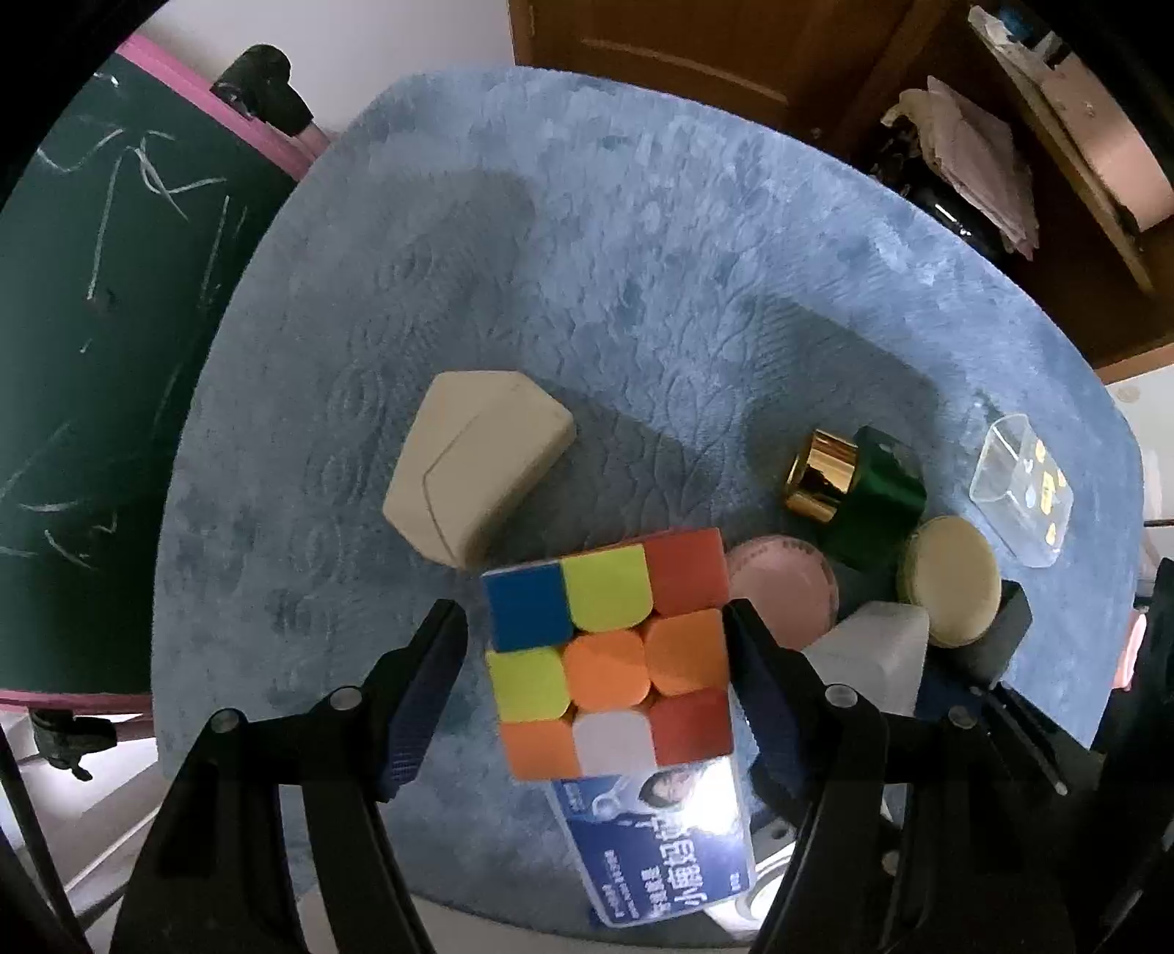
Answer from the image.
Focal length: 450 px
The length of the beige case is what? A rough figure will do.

6 cm.

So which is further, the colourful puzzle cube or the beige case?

The beige case is farther.

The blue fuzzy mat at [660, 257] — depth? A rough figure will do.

The depth is 15 cm.

